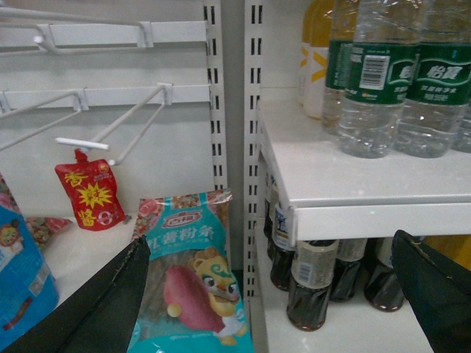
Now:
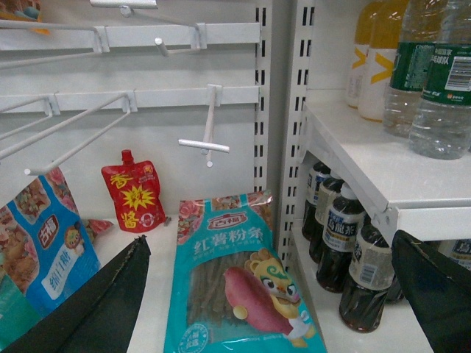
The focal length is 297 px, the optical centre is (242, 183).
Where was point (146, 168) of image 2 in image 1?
[101, 167]
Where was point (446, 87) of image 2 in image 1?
[360, 86]
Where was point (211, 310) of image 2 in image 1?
[147, 308]
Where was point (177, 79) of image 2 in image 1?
[128, 78]
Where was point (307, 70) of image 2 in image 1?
[259, 68]
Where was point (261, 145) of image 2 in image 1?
[219, 143]
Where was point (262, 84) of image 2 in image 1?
[215, 83]
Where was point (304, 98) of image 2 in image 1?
[258, 97]
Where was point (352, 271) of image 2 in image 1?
[293, 270]
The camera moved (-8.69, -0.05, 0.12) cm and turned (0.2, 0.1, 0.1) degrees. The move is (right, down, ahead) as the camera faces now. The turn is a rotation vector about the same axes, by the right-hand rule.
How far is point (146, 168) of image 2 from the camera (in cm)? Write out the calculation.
Match in image 1: (101, 167)
Lens distortion: small
Corrected for the turn = (101, 167) rotated by (-0.2, -0.1, -0.1) degrees = (100, 168)
Disparity in x = 100 - 146 = -46 px
Pixels from centre = 100 - 242 = -142 px
Depth = (focal length * move right - pixels from centre * move ahead) / disparity = (297 * (-8.69) - (-142) * 0.12) / (-46) = (-2580.93 - (-17.04)) / (-46) = -2563.89 / (-46) = 55.7 cm
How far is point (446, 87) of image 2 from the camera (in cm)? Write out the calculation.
Match in image 1: (360, 86)
Lens distortion: small
Corrected for the turn = (360, 86) rotated by (-0.2, -0.1, -0.1) degrees = (359, 87)
Disparity in x = 359 - 446 = -87 px
Pixels from centre = 359 - 242 = 117 px
Depth = (focal length * move right - pixels from centre * move ahead) / disparity = (297 * (-8.69) - 117 * 0.12) / (-87) = (-2580.93 - 14.04) / (-87) = -2594.97 / (-87) = 29.8 cm
